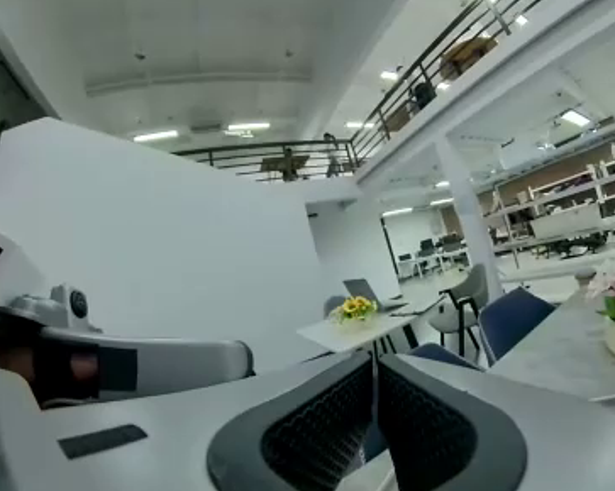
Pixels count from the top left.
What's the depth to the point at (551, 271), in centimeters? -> The depth is 218.6 centimeters.
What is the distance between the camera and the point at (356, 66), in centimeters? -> That's 449.9 centimeters.
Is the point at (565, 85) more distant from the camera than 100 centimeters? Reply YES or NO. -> YES
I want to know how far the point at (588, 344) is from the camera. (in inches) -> Around 14.1 inches.
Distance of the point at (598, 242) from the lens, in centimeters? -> Estimated at 274.7 centimeters.
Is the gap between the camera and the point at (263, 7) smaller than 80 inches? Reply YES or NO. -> NO
